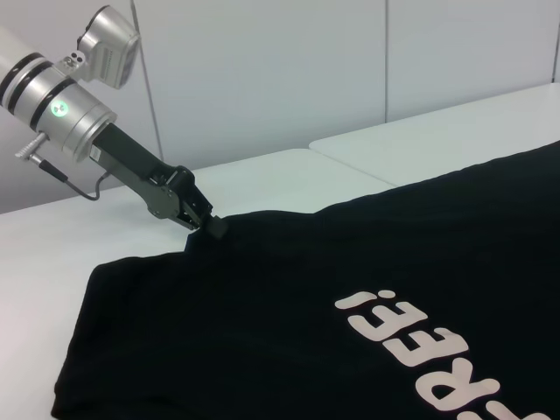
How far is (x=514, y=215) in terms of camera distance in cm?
54.1

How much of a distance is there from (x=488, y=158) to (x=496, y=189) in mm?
118

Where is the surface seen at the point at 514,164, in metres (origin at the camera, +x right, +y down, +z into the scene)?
(0.290, -0.059, 0.675)

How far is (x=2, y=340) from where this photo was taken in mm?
426

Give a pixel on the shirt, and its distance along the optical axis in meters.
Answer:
(306, 351), 0.369 meters

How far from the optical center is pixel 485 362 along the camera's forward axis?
344 millimetres

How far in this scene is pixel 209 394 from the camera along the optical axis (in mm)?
337

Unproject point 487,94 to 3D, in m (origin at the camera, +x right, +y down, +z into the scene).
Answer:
(0.384, -0.222, 1.014)

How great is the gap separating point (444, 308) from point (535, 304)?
0.07 m

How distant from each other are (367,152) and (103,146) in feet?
1.35

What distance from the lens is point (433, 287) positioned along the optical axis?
1.416 ft

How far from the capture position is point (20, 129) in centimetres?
71.5

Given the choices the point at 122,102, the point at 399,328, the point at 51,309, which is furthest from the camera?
the point at 122,102

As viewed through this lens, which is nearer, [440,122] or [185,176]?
[185,176]

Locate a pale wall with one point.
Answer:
(350, 61)

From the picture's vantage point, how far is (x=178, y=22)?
74.6 cm

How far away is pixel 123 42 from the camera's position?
0.51 metres

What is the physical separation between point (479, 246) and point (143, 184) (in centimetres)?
31.8

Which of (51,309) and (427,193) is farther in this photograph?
(427,193)
